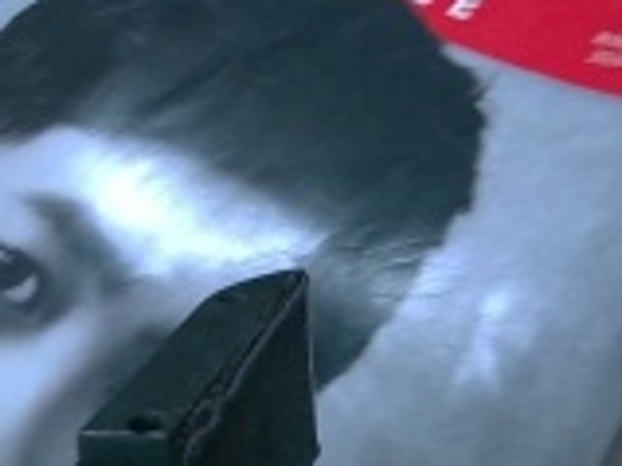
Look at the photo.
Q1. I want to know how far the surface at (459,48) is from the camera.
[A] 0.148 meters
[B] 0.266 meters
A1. A

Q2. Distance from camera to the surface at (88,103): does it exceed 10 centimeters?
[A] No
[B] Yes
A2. B

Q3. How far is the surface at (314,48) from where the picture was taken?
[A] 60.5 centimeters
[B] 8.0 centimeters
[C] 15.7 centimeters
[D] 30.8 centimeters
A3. C

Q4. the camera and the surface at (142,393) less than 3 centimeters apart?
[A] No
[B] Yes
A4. A

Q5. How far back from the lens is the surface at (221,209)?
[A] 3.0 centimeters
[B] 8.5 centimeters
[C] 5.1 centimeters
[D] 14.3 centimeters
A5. D

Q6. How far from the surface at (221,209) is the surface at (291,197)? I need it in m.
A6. 0.012 meters.

